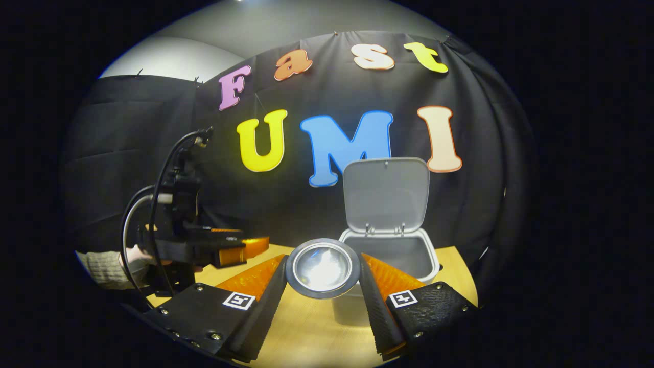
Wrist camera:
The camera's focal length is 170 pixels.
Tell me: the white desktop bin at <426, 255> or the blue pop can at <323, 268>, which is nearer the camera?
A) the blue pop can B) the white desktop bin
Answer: A) the blue pop can
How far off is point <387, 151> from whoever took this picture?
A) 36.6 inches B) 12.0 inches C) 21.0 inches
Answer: C) 21.0 inches
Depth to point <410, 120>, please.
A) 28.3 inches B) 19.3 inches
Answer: B) 19.3 inches
